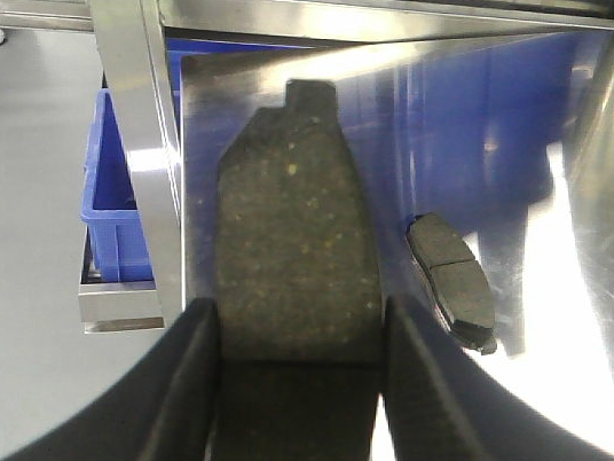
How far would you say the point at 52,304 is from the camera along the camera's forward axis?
1.287 m

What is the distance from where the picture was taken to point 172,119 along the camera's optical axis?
620 millimetres

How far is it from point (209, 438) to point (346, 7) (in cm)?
55.7

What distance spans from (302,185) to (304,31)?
1.717 feet

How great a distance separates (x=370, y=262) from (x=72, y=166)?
1.692 metres

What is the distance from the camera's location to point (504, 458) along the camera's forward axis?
0.066 metres

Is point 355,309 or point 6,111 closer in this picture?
point 355,309

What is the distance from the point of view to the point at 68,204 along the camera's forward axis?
1.526m

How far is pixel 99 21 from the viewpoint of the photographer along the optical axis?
53.2 centimetres

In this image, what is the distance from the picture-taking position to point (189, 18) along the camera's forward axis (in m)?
0.563

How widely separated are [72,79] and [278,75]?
165.3 cm

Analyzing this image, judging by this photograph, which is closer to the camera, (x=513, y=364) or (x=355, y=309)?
(x=355, y=309)

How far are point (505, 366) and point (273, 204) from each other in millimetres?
274

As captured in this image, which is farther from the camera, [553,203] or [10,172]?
[10,172]

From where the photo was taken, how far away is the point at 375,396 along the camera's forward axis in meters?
0.113

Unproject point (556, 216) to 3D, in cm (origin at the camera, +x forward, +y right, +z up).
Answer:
(43.3, 18.8, 1.1)

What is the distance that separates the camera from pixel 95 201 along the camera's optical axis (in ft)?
2.761

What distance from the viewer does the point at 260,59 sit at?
1.927 ft

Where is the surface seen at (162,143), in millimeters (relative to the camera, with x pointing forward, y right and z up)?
(642, -166, 99)

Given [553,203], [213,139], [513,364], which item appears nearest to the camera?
[513,364]

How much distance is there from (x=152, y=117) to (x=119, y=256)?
0.340 meters

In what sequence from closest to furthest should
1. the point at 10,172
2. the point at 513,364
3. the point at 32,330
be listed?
1. the point at 513,364
2. the point at 32,330
3. the point at 10,172

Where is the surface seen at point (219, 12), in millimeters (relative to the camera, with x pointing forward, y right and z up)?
(564, -89, 222)
